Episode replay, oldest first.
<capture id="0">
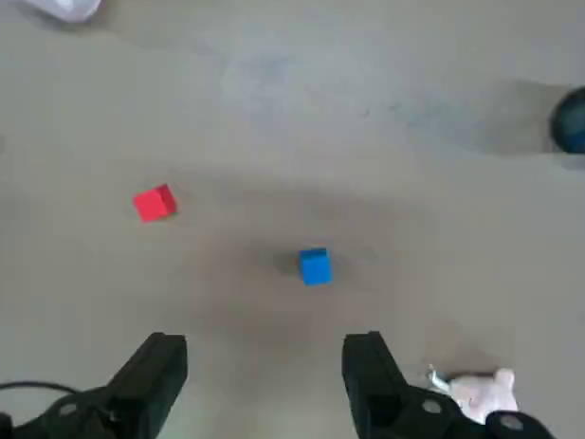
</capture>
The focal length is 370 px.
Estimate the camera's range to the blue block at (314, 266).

46.3 cm

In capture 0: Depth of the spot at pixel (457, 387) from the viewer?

51.6 cm

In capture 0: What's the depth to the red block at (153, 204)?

44.6 cm

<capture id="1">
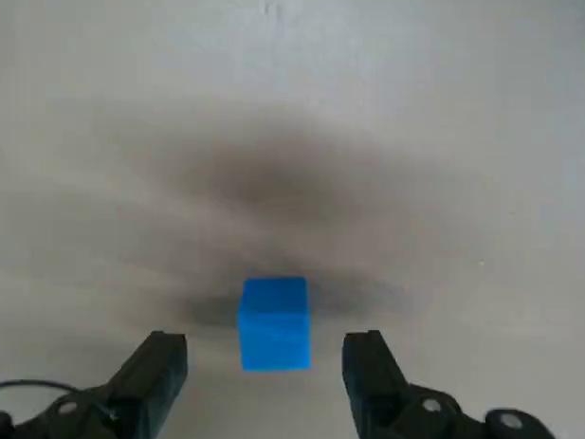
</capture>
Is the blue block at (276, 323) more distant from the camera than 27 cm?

no

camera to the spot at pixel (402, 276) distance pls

20.6 cm

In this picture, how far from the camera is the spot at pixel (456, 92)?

17.3 cm

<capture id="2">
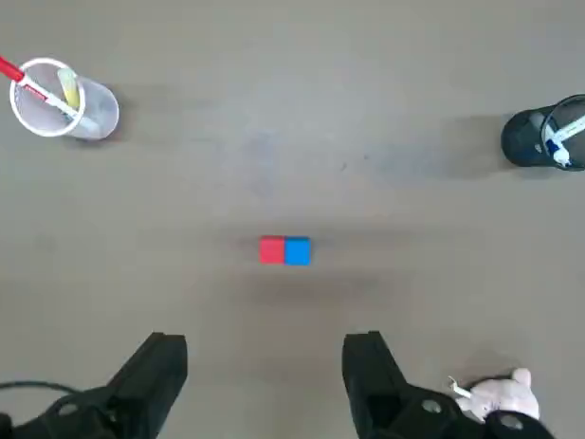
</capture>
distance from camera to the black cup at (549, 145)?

45.8 cm

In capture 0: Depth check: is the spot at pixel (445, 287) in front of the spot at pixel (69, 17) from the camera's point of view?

no

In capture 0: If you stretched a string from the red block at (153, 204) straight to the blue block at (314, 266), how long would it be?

21.2 cm

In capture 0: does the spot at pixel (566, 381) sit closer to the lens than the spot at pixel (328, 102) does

no

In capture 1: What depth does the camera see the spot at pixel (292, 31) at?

16.4 cm

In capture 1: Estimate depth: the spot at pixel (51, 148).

18.1 cm

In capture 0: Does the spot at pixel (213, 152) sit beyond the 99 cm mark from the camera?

no

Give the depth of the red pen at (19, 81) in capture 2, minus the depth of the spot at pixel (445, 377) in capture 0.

-11.4 cm

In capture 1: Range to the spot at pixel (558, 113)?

17.7 cm

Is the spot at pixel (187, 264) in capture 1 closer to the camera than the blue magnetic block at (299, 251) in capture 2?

yes

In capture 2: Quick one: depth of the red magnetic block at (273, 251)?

52.2 cm

